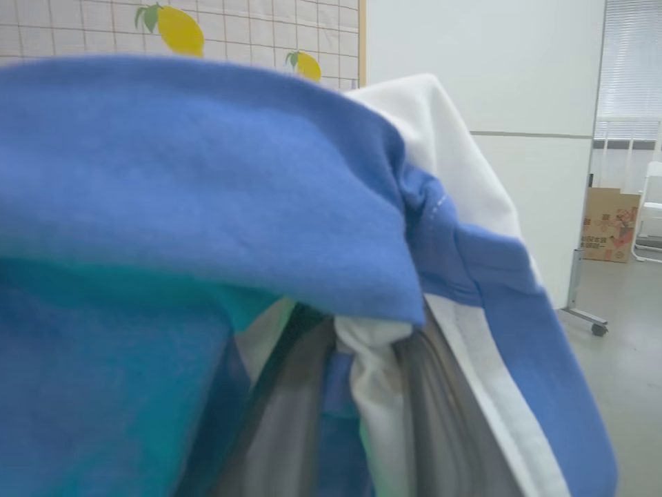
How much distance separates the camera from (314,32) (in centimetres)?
72.9

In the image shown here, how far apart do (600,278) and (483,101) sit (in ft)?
4.917

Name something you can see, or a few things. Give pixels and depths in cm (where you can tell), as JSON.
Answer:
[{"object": "cardboard box", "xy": [610, 223], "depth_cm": 215.9}, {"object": "garment", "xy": [150, 173]}]

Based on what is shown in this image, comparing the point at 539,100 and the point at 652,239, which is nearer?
the point at 539,100

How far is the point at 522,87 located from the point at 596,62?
1.325 ft

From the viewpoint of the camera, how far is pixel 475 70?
1.137 metres

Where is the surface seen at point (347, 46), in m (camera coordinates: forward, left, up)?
(0.759, -0.038, 0.468)

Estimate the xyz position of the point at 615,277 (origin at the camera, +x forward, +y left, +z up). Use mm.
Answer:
(1939, -1736, -181)

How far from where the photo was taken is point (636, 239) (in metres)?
2.399

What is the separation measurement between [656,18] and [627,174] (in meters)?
1.116

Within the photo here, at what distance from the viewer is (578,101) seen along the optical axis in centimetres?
130.9

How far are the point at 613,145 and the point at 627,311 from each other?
5.198 ft

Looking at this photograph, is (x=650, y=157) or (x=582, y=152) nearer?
(x=582, y=152)

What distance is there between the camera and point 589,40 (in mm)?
1256

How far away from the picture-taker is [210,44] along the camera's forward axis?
67.4 centimetres

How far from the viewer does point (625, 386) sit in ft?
3.519

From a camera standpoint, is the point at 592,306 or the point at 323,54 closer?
the point at 323,54

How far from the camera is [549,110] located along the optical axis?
1.275 meters
